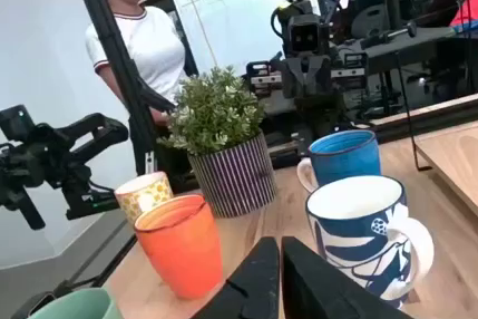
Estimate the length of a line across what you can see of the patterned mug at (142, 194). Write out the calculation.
Real size ≈ 8.3 cm
Edge pixels: (122, 208), (167, 178)
Size in the image = √((167 - 122)² + (208 - 178)²) = 54 px
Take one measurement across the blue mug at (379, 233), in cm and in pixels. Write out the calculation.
Real size ≈ 11.4 cm
Edge pixels: (318, 189), (428, 268)
Size in the image = √((428 - 318)² + (268 - 189)²) = 135 px
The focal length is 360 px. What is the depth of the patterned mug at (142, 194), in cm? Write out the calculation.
Depth = focal length · real size / size in the image = 360 · 8.3 / 54 = 55.3 cm
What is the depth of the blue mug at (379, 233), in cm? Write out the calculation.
Depth = focal length · real size / size in the image = 360 · 11.4 / 135 = 30.4 cm
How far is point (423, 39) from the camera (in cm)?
93.5
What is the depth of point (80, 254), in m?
2.616
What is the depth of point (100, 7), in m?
0.647
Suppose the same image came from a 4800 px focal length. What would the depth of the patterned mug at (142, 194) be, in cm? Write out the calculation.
Depth = focal length · real size / size in the image = 4800 · 8.3 / 54 = 737.8 cm
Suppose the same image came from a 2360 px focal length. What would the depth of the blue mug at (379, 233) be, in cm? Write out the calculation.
Depth = focal length · real size / size in the image = 2360 · 11.4 / 135 = 199.3 cm
